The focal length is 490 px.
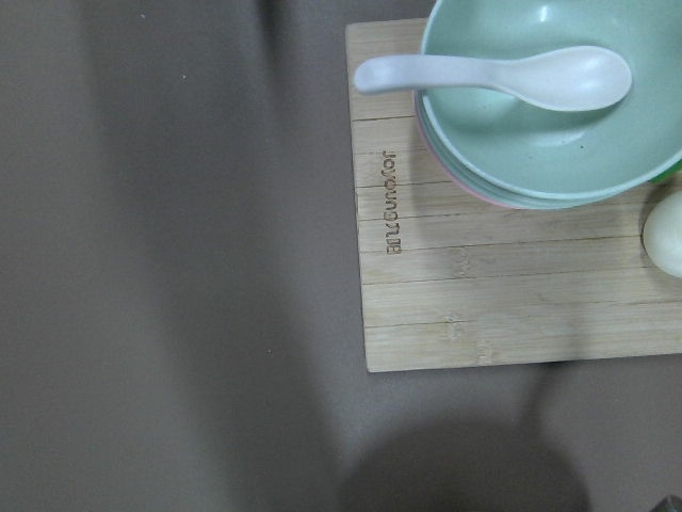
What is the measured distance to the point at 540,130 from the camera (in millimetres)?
278

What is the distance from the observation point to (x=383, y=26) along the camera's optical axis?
0.333 m

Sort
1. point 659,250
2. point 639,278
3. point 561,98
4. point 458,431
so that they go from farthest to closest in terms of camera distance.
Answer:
1. point 458,431
2. point 639,278
3. point 659,250
4. point 561,98

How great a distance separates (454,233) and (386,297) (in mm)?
65

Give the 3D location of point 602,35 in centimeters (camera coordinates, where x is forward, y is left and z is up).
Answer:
(26.5, -14.0, 11.8)

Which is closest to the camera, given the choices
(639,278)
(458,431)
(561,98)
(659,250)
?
(561,98)

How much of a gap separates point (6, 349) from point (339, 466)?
26.6 centimetres

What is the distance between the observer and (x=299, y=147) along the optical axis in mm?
350

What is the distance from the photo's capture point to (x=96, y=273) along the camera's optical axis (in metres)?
0.362

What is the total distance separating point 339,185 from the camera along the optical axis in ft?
1.155

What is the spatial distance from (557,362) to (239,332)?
0.235 m

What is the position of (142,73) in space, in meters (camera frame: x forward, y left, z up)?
(0.347, 0.141, 0.128)

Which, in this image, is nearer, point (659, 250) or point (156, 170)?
point (659, 250)

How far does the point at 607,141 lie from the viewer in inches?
10.29

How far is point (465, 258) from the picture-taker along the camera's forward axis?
343 millimetres

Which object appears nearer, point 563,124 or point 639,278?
point 563,124

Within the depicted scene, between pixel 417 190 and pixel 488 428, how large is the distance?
0.185 meters

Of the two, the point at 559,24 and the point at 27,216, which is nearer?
the point at 559,24

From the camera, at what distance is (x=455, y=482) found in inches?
14.66

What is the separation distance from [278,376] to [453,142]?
0.214 m

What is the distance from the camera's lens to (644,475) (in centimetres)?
36.9

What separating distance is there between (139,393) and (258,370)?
92 millimetres

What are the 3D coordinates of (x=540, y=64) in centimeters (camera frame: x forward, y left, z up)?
(26.1, -10.5, 10.1)
